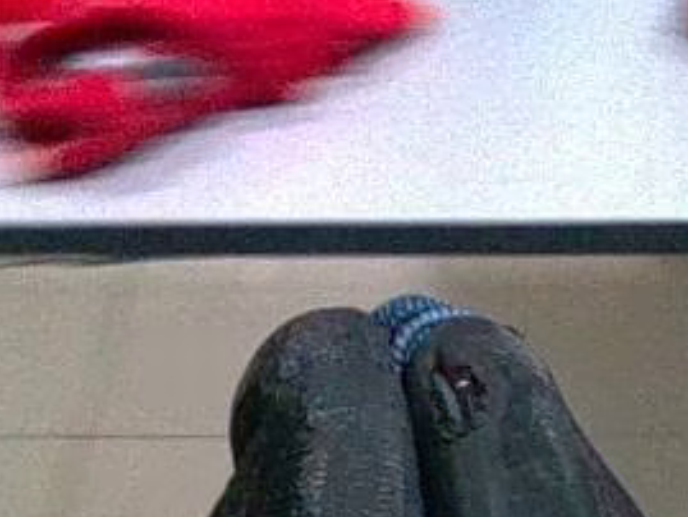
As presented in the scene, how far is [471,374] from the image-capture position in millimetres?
79

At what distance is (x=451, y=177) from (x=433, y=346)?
38.2 centimetres

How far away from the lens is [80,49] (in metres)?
0.491

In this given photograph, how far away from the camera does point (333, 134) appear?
0.508m

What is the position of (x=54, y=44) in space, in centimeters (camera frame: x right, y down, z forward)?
(-13.6, -9.9, 48.6)

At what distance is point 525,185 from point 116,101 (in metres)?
0.179

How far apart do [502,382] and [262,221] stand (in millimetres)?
343

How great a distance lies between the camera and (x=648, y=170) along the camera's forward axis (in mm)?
475

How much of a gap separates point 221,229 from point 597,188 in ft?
0.539

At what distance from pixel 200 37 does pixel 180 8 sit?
16mm

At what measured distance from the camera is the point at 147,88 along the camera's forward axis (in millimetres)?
455

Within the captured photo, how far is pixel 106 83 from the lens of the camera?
0.445m

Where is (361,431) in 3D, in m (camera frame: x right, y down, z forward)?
(0.001, 0.012, 0.072)

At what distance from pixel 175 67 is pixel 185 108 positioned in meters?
0.019

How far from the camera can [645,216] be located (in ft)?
1.403

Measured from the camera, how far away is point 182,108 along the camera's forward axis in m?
0.484

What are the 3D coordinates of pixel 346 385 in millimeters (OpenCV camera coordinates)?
(0, 10, 77)

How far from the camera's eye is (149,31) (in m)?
0.496
